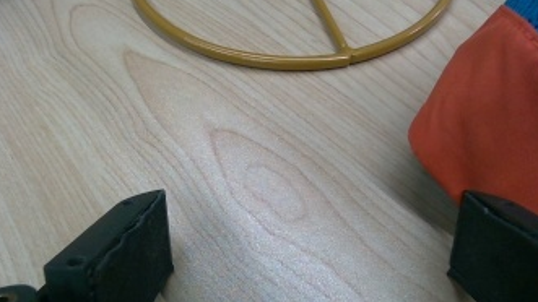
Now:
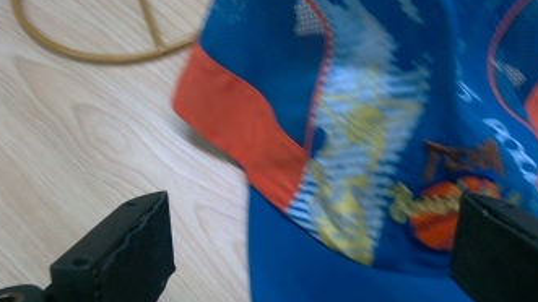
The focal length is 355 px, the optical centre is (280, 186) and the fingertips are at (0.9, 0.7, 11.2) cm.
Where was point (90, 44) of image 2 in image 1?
[233, 39]
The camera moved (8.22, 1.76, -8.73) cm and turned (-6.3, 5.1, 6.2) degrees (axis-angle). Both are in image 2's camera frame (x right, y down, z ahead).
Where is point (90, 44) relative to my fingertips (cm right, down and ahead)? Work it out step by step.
Match in image 1: (233, 39)
Lens distortion: small
Corrected for the turn = (233, 39) rotated by (6.3, -5.1, -6.2) degrees = (178, -4)
Parallax in x = 178 - 90 = 88 px
Pixels from centre = 178 - 280 = -102 px
Depth = (focal length * move right - pixels from centre * move ahead) / parallax = (355 * 8.22 - (-102) * (-8.73)) / 88 = (2918.1 - 890.46) / 88 = 2027.64 / 88 = 23.0 cm
Right of the camera = (x - centre x) * depth / focal length = (90 - 280) * 23.0 / 355 = -12.3 cm
Down from the camera = (y - centre y) * depth / focal length = (44 - 186) * 23.0 / 355 = -9.2 cm
Offset = (right, down, depth) - fingertips = (-12.3, -9.2, 23.0) - (0.9, 0.7, 11.2) = (-13.2, -9.9, 11.8) cm
Between the fingers? no
